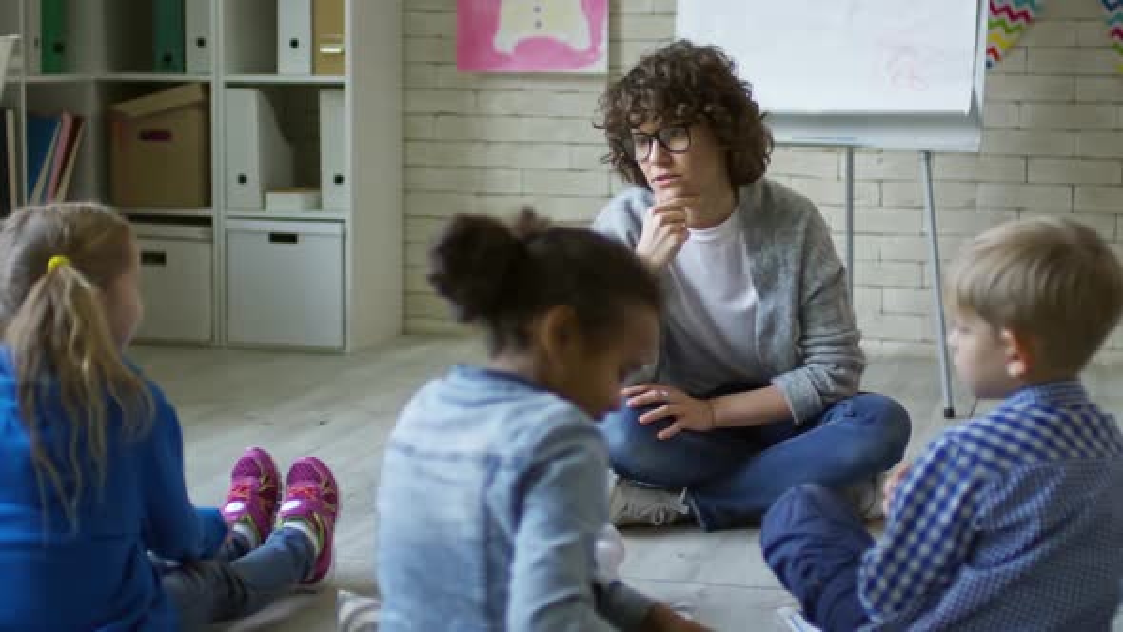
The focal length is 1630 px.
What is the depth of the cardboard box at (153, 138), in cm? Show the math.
Endpoints: (167, 88), (166, 209)
Real size: about 31.8 cm
Size in pixels = sqrt((167 - 166)^2 + (209 - 88)^2) = 121 px
Distance from the camera = focal length * real size / size in pixels = 1630 * 31.8 / 121 = 428.4 cm
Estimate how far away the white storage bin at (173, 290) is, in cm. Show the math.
Endpoints: (173, 224), (174, 341)
Real size: about 31.1 cm
Size in pixels = sqrt((174 - 173)^2 + (341 - 224)^2) = 117 px
Distance from the camera = focal length * real size / size in pixels = 1630 * 31.1 / 117 = 433.3 cm
